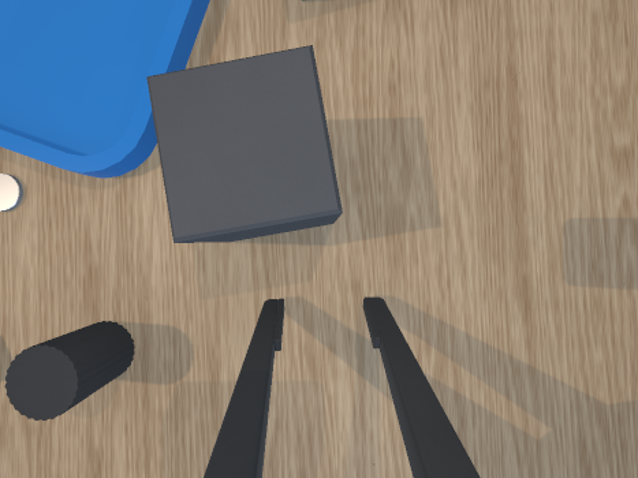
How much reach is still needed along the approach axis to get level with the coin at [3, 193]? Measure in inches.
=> Approx. 1.4 inches.
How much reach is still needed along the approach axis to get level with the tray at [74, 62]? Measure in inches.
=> Approx. 2.6 inches.
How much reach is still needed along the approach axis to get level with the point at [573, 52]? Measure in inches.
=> Approx. 2.4 inches.
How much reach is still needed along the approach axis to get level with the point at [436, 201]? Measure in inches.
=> Approx. 1.0 inches.
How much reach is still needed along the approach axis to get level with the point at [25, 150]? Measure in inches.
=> Approx. 1.4 inches.
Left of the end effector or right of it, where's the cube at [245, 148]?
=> Left, that's it.
